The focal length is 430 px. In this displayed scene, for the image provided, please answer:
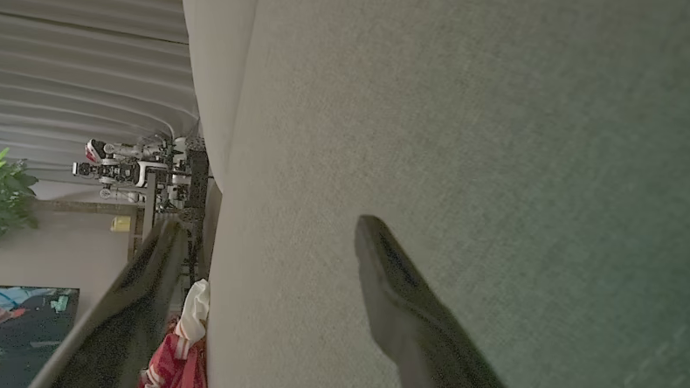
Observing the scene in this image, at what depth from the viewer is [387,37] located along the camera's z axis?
0.690 ft

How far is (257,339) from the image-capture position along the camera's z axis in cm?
34.2

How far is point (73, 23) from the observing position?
298.1cm

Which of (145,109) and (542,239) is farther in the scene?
(145,109)

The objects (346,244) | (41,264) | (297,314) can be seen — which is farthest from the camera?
(41,264)

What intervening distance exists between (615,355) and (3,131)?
435.9 centimetres

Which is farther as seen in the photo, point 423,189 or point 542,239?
point 423,189

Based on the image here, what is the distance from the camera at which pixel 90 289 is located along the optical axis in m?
2.87

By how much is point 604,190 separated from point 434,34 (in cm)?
9.0

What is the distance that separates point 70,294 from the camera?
9.065ft

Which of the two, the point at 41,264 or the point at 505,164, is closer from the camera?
the point at 505,164

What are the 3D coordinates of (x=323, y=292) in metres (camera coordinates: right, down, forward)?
(-0.012, 0.053, 0.245)

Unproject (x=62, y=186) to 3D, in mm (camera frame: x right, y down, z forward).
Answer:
(-2466, -45, 3468)

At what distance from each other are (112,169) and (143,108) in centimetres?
101.1

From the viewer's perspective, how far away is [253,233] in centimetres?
35.8

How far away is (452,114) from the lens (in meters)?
0.18

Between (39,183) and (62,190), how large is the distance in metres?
0.28

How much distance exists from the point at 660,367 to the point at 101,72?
3.92 m

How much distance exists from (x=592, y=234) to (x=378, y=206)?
9.4cm

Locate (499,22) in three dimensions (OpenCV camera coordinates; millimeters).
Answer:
(53, -60, 159)

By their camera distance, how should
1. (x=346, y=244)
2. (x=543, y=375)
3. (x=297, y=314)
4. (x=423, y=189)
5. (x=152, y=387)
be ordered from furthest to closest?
(x=152, y=387), (x=297, y=314), (x=346, y=244), (x=423, y=189), (x=543, y=375)

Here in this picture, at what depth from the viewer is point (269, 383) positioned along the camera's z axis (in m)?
0.31

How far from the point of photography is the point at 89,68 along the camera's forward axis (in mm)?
3222
